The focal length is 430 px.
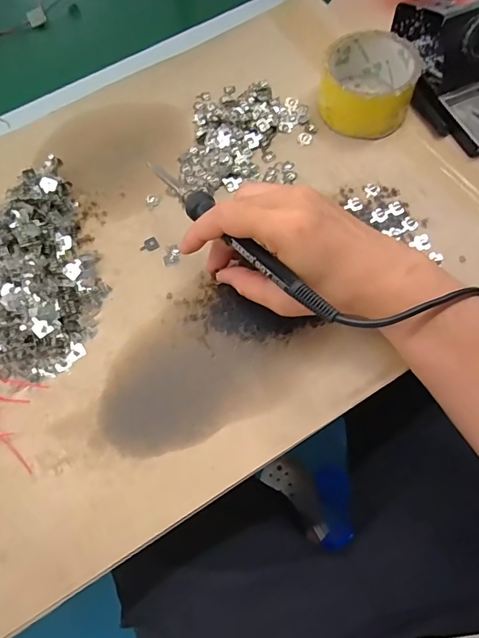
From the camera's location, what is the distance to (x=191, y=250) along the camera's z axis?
31.1 cm

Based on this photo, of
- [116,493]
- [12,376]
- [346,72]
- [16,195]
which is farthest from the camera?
[346,72]

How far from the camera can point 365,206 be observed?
388 millimetres

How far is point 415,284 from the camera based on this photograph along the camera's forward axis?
11.01 inches

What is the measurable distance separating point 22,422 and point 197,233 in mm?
200

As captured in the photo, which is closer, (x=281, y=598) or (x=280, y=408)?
(x=280, y=408)

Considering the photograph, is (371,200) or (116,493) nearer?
(116,493)

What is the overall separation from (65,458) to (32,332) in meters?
0.101

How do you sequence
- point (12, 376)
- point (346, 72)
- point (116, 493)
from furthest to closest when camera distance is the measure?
point (346, 72), point (12, 376), point (116, 493)

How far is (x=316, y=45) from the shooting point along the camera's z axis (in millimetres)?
456

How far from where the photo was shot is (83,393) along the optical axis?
33.6 centimetres

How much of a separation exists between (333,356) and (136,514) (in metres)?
0.187

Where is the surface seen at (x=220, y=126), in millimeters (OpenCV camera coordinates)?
(-18, -188, 417)

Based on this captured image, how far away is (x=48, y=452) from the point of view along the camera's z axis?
322mm

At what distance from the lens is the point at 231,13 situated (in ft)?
1.628

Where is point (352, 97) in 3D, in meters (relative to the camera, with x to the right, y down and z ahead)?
(0.101, -0.197, 0.380)

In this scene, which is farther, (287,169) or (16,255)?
(287,169)

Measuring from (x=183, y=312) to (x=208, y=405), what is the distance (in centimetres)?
8.1

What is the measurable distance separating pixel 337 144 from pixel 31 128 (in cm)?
31.0

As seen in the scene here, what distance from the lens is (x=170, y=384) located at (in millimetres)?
336

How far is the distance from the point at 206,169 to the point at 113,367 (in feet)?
0.674

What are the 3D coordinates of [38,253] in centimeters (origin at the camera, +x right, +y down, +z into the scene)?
(-16.9, -5.5, 35.9)

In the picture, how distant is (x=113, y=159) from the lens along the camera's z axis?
1.384ft
